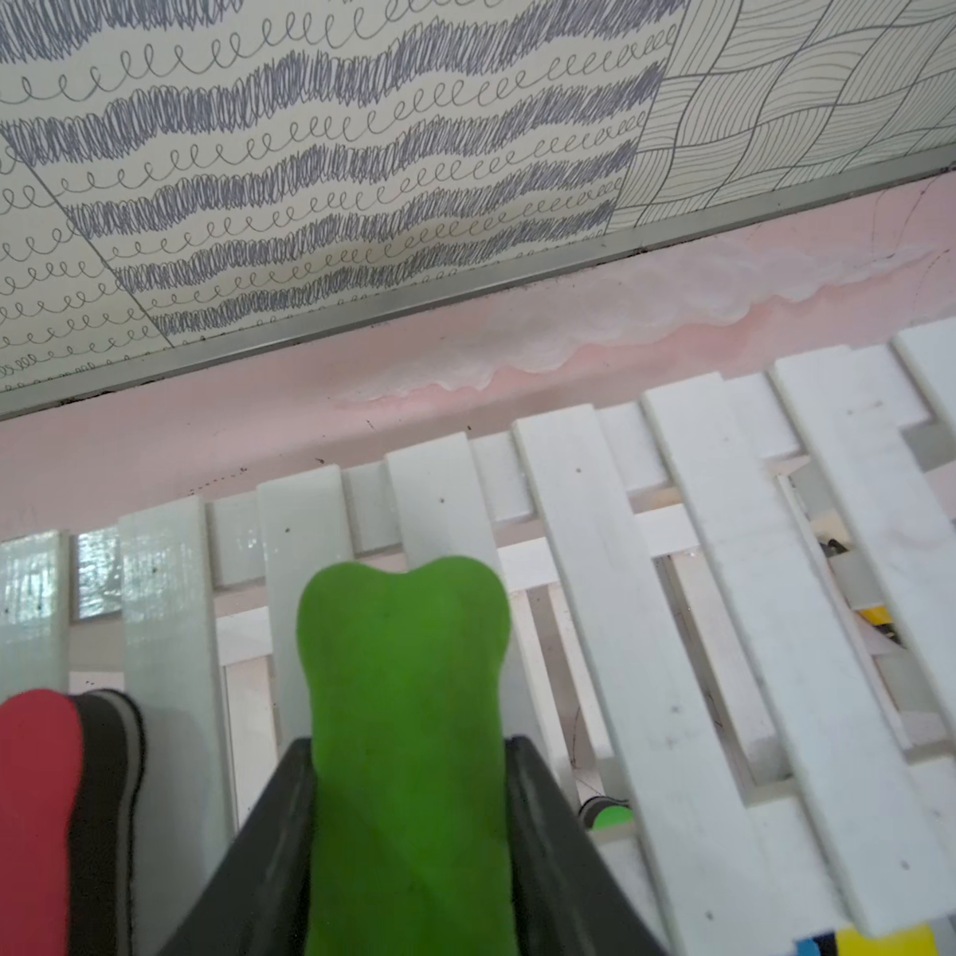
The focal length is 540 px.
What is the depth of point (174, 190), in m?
0.355
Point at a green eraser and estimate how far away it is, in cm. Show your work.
Location: (401, 639)
Edge pixels: (313, 760), (504, 755)
Apparent size = sqrt((504 - 313)^2 + (760 - 755)^2) = 191 px
Real size: about 3.0 cm
Depth = focal length * real size / apparent size = 540 * 3.0 / 191 = 8.5 cm
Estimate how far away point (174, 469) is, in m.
0.432
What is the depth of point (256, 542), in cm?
12.0
